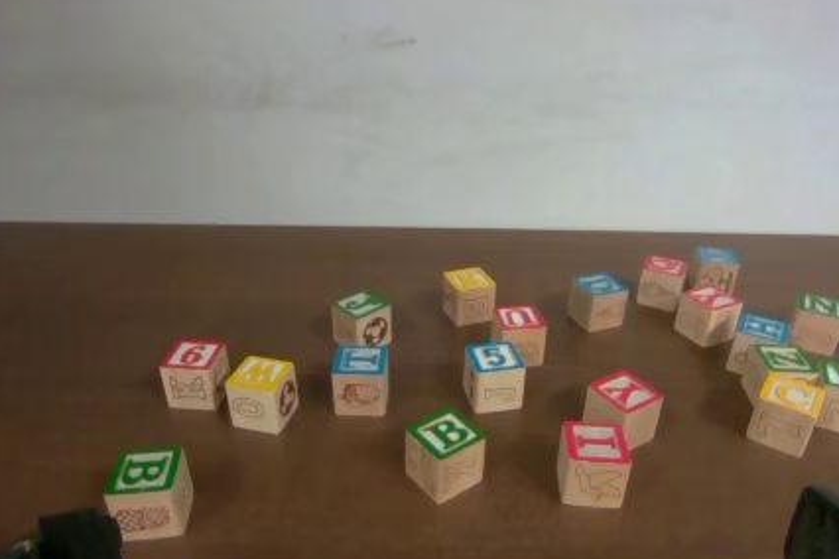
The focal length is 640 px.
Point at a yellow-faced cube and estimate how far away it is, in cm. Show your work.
Location: (264, 380)
Opposite edges: (262, 357), (262, 430)
Size in pixels = 430 - 357 = 73 px
Physical size ≈ 4.2 cm
Distance from the camera = focal length * physical size / size in pixels = 640 * 4.2 / 73 = 36.8 cm
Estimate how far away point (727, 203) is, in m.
0.612
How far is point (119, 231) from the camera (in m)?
0.612
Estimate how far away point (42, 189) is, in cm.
61.5
